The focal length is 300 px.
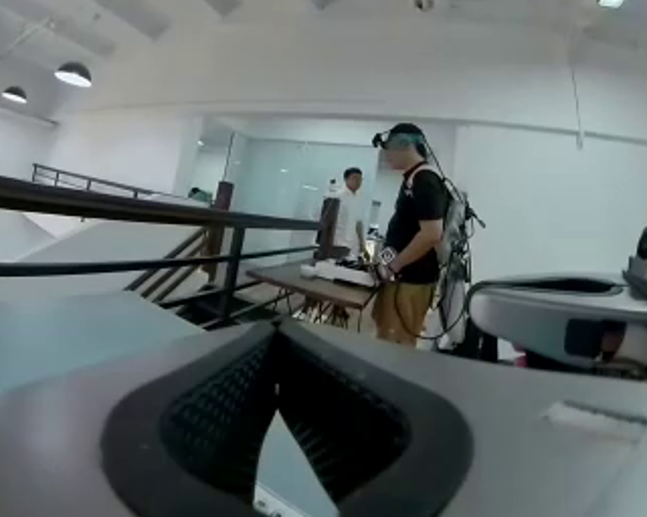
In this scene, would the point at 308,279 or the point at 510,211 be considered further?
the point at 510,211

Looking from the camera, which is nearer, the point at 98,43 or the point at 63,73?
the point at 63,73

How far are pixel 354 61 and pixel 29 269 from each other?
325.0cm

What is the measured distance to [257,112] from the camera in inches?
124.99

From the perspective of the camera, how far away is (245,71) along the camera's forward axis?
10.393ft

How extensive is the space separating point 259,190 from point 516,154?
13.015 feet

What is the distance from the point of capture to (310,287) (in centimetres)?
150.8

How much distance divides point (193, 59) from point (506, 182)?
13.814 feet

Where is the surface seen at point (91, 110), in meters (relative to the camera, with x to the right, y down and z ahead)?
(-4.240, -2.537, 4.116)

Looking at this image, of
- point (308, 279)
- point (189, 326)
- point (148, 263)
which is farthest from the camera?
point (308, 279)

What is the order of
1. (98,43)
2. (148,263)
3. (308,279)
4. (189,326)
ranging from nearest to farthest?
(189,326), (148,263), (308,279), (98,43)

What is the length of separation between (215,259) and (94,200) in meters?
0.743

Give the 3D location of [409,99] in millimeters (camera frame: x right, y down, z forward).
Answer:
(882, -1482, 2668)

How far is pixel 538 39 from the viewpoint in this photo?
220.1 cm

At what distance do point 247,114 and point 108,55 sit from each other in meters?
3.489

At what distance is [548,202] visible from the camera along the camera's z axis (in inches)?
102.46

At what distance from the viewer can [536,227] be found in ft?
8.786

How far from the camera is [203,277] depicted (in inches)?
135.04

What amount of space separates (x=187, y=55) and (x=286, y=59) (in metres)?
1.718

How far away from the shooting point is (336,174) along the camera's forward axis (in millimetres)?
4829

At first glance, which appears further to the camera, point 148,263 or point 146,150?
point 146,150

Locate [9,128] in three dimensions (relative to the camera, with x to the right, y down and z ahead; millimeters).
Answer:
(-5935, -2090, 3561)

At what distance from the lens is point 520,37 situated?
2.250 metres
